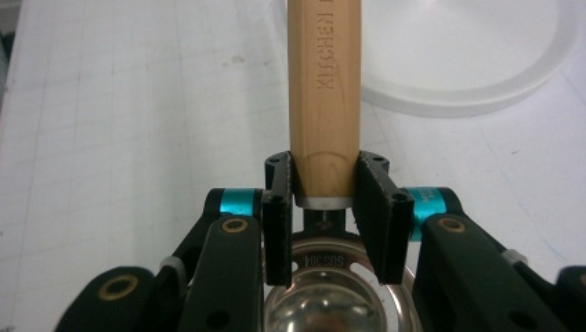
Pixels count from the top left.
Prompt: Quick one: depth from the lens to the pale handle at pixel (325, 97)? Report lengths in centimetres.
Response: about 9.6 cm

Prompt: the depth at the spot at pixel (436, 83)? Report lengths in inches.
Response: about 7.3 in

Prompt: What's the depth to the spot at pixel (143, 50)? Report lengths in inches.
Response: about 8.6 in

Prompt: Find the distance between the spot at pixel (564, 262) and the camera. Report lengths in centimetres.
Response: about 15.2 cm

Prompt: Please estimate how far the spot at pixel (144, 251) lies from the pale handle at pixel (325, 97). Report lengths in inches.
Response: about 5.1 in

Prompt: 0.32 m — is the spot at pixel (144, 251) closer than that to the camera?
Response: yes

